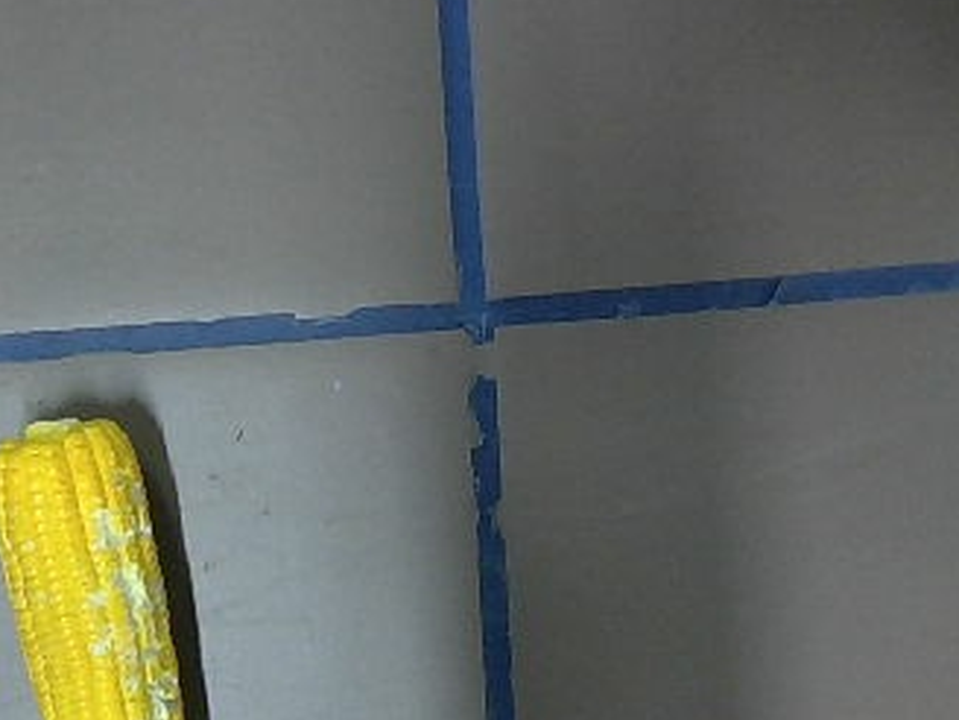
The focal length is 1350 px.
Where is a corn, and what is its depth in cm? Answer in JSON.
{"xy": [74, 540], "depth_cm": 43.7}
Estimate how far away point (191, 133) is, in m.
0.461
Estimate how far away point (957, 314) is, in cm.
46.3
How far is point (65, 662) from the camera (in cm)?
44.4
